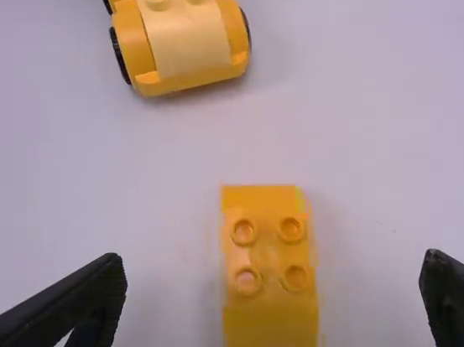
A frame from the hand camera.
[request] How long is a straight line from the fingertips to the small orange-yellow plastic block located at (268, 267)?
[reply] around 8 millimeters
